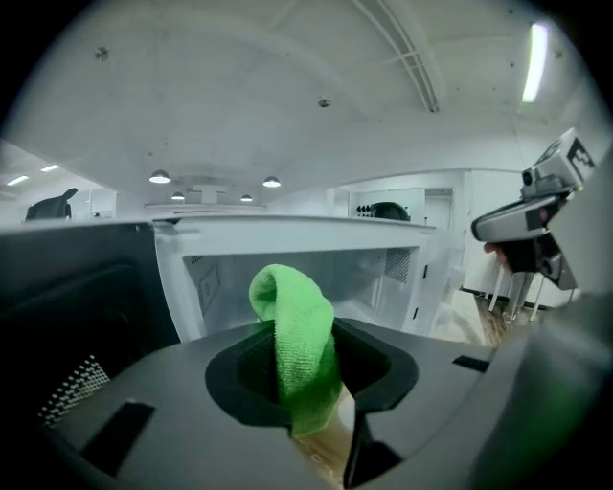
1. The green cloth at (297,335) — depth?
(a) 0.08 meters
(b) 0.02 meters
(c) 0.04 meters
a
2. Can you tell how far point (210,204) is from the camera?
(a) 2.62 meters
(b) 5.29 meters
b
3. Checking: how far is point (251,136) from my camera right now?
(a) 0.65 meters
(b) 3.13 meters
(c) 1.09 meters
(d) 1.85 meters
b
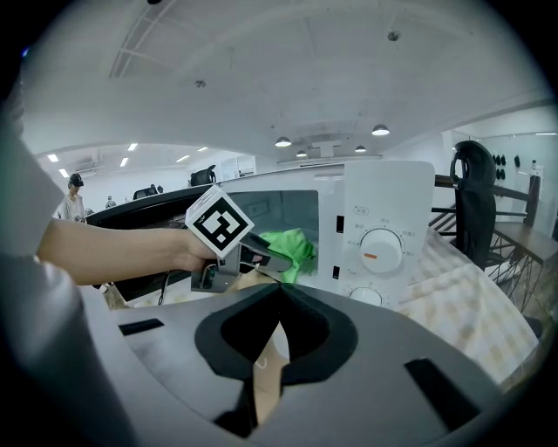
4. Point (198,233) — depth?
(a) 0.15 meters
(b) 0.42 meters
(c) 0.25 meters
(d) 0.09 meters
a
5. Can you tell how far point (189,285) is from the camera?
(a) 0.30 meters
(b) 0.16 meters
a
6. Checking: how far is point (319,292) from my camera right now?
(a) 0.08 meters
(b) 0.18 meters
a
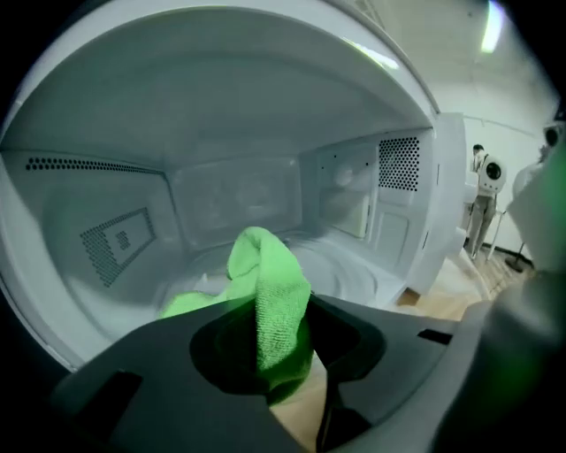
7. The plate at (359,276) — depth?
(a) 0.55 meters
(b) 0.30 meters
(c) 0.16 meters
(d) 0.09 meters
c
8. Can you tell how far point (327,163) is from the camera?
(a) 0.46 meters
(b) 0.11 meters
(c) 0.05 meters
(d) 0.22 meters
d
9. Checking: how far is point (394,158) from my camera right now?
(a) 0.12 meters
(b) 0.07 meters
a
